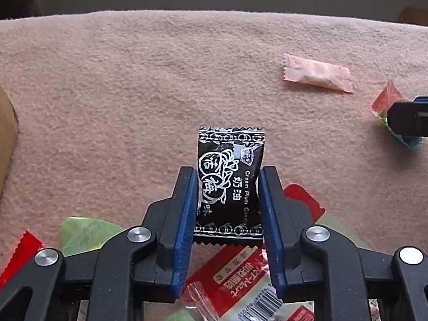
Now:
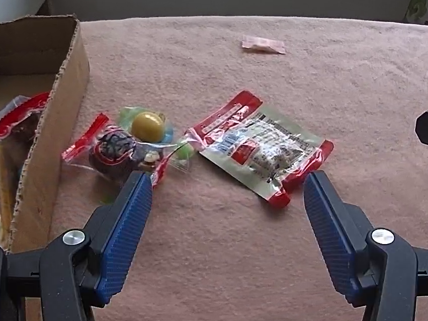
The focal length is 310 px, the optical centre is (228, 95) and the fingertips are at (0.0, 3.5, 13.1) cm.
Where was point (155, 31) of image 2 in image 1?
[134, 40]
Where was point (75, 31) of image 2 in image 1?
out of view
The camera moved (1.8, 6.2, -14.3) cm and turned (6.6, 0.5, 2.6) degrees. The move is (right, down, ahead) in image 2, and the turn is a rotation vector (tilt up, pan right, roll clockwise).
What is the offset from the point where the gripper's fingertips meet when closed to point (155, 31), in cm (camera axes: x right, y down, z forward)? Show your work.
Match in image 1: (134, 40)
Lens distortion: small
With the camera's turn undone = (134, 40) rotated by (-6.6, -0.5, -2.6) degrees = (131, 80)
Shift in y = 80 - 31 = 49 px
Pixels from centre = 80 - 95 = -15 px
Depth = (focal length * move down - pixels from centre * move ahead) / shift = (310 * 6.2 - (-15) * (-14.3)) / 49 = (1922 - 214.5) / 49 = 1707.5 / 49 = 34.8 cm
Right of the camera ≈ -8.4 cm
Down from the camera ≈ -7.4 cm
Offset = (right, down, depth) - fingertips = (-8.4, -7.4, 34.8) - (0.0, 3.5, 13.1) = (-8.4, -10.9, 21.7) cm
Between the fingers? no
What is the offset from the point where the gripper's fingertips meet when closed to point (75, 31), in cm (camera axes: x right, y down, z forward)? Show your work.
Match in image 1: out of view, so can't triangulate
Depth by eye ≈ 22.9 cm
Right of the camera ≈ -12.6 cm
Down from the camera ≈ -5.2 cm
Offset = (right, down, depth) - fingertips = (-12.6, -5.2, 22.9) - (0.0, 3.5, 13.1) = (-12.6, -8.7, 9.8) cm
Between the fingers? no
